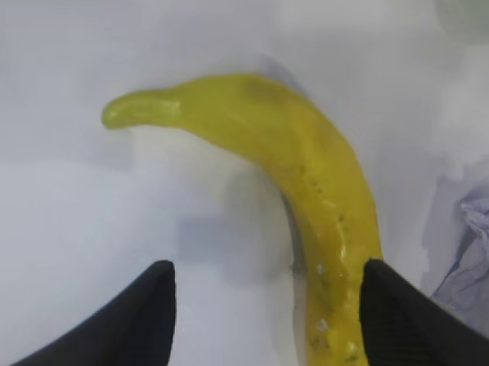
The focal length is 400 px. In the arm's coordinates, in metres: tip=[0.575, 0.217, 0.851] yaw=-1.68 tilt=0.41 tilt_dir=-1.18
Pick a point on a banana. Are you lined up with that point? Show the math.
Banana: pixel (246, 113)
Going straight down, the gripper lands at: (213, 225)
Error right in the picture ≈ 0.005 m
Error up in the picture ≈ 0.052 m
Picture right, in the arm's axes = (cos(yaw), sin(yaw)) = (cos(-1.68), sin(-1.68)) = (-0.109, -0.994)
Picture up, in the arm's axes = (-sin(yaw), cos(yaw)) = (0.994, -0.109)
Move = error right * picture right + error up * picture up = 0.005 * (-0.109, -0.994) + 0.052 * (0.994, -0.109) = (0.051, -0.011) m
New position = tip + move = (0.575, 0.217) + (0.051, -0.011) = (0.626, 0.206) m
Length of the move = sqrt(0.051^2 + (-0.011)^2) = 0.052 m
Lined up (within 0.02 m)? 0.052 >= 0.02, so no
